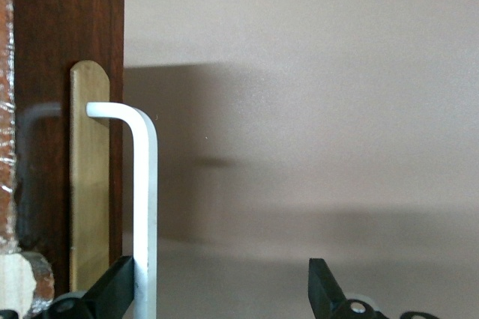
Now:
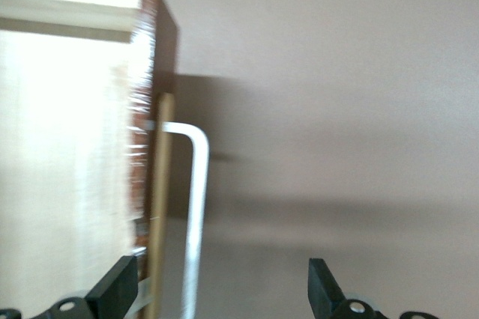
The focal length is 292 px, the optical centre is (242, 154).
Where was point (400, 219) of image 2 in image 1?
out of view
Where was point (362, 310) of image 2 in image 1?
on the gripper
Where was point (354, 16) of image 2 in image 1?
out of view
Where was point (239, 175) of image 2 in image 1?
[240, 185]
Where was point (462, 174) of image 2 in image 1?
out of view
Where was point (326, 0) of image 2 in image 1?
out of view
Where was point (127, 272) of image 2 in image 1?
on the gripper
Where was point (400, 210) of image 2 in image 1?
out of view
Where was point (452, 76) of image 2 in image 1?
out of view
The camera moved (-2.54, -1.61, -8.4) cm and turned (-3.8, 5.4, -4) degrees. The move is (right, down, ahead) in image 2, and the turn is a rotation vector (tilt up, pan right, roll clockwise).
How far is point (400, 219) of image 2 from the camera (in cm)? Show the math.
Same point in image 1: out of view, so can't triangulate
Depth by eye ≈ 35.4 cm
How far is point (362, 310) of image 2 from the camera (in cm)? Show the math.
Same point in image 1: it moves with the camera, so can't triangulate
Depth by eye ≈ 10.1 cm
